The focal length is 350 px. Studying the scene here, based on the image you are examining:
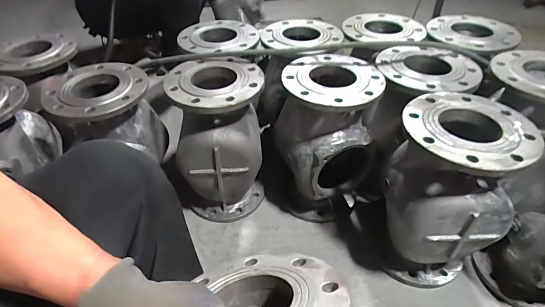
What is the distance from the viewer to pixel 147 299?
302mm

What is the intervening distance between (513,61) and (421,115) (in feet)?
1.051

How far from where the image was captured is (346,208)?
94.1 centimetres

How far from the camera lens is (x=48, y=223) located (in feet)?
1.028

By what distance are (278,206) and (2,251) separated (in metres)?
0.710

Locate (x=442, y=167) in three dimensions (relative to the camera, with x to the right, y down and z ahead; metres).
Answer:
(0.310, 0.026, 0.656)

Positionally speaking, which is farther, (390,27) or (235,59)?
(390,27)

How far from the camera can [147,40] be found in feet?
4.641

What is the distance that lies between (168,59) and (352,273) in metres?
0.662

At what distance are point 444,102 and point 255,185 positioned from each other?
51.5 cm

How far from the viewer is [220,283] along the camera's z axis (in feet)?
1.416

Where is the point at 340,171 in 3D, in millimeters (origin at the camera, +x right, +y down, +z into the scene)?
(170, 46, 890)

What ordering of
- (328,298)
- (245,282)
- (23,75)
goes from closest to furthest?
(328,298), (245,282), (23,75)

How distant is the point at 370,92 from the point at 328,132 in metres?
0.121

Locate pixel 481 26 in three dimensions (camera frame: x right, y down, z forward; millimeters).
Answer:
(549, -335, 949)

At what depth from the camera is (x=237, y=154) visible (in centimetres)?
76.6

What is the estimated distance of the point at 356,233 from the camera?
926 millimetres

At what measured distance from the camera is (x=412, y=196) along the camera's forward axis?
671 millimetres

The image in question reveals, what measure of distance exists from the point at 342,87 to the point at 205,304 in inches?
20.79

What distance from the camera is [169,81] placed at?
752 mm

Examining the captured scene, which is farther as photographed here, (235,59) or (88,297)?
(235,59)

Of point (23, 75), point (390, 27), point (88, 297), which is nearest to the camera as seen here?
point (88, 297)

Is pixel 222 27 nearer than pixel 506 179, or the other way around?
pixel 506 179
